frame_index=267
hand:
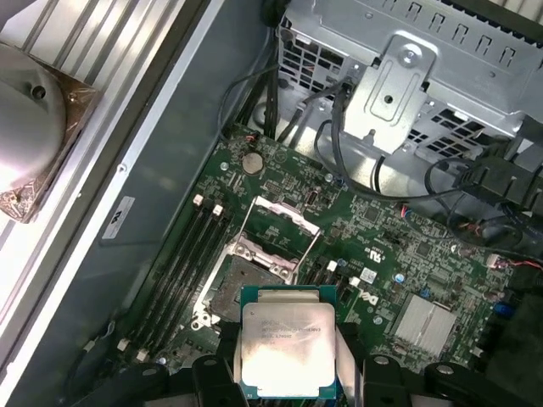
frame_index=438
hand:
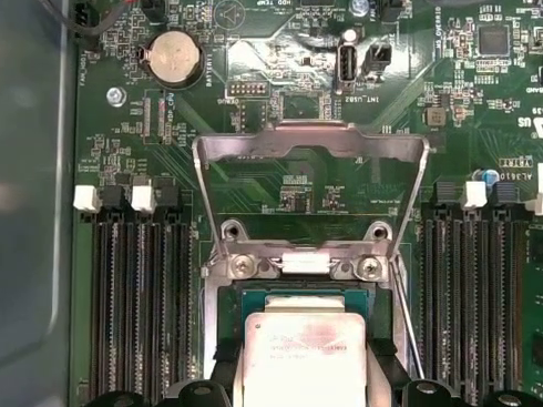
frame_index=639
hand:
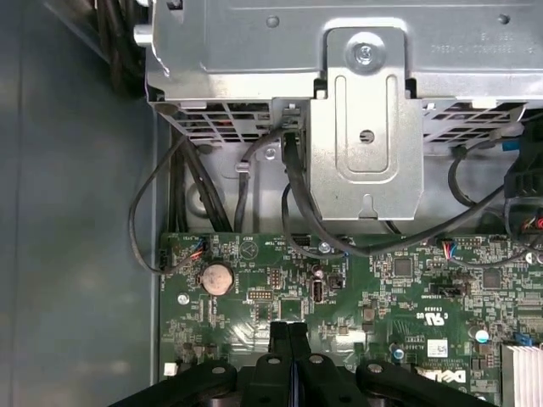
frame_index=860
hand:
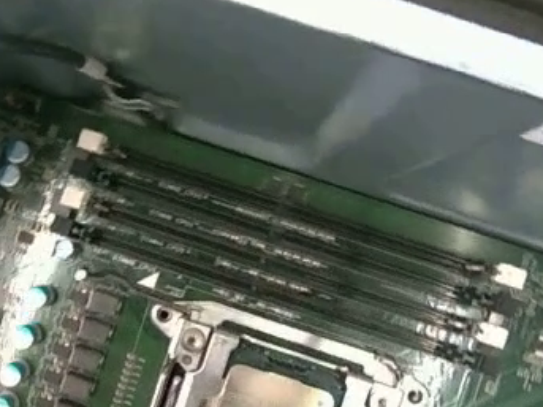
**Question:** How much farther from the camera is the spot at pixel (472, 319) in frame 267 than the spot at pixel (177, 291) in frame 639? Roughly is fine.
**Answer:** 8 cm

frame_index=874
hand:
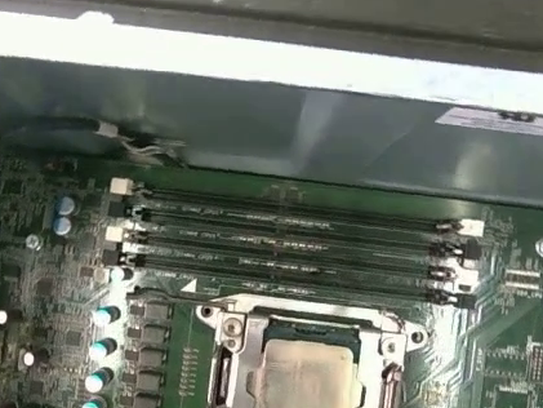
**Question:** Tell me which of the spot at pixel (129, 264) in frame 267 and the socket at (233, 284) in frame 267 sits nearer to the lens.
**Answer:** the spot at pixel (129, 264) in frame 267

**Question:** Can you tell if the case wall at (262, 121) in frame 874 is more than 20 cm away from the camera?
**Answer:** no

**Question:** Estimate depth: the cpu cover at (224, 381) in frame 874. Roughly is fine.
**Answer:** 22 cm

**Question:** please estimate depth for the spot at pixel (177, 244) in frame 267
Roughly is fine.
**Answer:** 32 cm

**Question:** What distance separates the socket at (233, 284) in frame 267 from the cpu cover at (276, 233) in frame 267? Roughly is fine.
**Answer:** 6 cm

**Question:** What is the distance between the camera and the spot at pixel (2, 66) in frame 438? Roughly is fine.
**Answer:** 13 cm

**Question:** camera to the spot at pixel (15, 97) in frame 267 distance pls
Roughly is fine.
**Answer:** 29 cm

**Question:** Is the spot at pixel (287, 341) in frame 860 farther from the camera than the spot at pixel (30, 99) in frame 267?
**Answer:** no

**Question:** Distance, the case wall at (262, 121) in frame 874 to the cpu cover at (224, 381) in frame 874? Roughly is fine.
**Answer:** 12 cm

